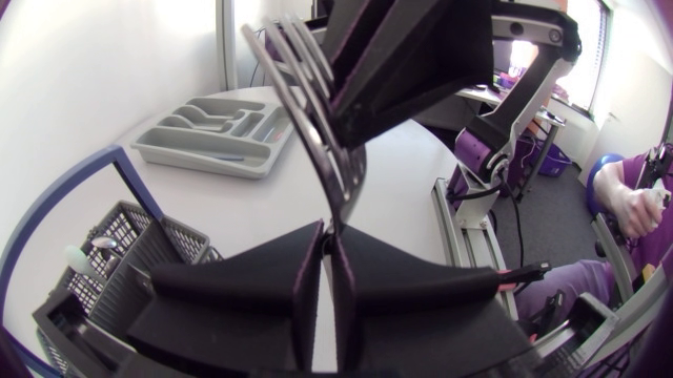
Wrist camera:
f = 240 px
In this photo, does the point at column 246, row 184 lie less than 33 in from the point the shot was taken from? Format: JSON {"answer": true}
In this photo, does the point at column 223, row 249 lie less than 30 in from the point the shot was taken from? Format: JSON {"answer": true}
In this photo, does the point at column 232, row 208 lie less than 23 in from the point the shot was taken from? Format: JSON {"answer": true}
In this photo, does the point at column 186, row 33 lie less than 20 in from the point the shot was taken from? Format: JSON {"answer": false}
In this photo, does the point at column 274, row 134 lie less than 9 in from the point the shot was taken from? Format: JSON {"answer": false}
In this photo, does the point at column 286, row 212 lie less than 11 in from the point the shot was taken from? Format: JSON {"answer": false}
